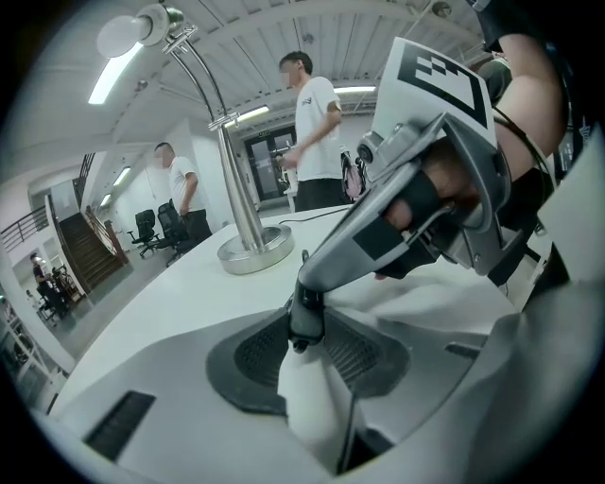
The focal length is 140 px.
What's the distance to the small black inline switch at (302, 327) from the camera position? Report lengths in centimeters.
Approximately 10.0 cm.
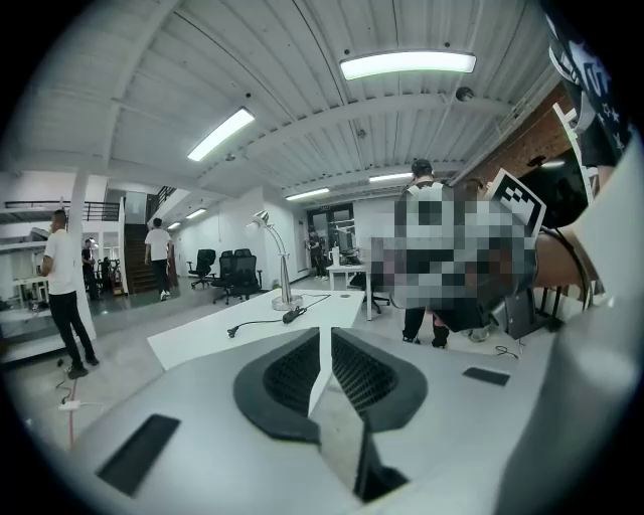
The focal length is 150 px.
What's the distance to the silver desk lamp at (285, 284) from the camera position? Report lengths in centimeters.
Approximately 69.1 cm.
